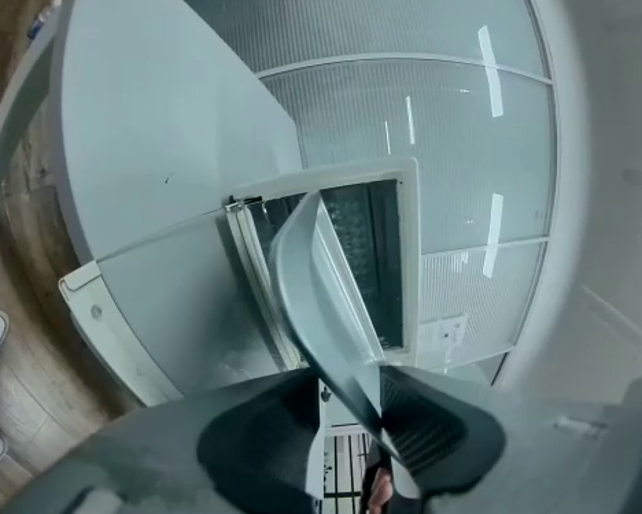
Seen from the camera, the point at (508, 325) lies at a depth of 1.25m.
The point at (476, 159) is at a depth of 0.88m.
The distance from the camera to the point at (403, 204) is 0.26m.
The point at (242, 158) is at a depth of 0.35m.
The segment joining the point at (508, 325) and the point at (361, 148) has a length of 1.75m.
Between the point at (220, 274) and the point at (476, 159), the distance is 1.27m.
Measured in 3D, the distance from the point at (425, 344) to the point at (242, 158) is 1.60m.
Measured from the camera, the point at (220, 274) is 0.26m away.
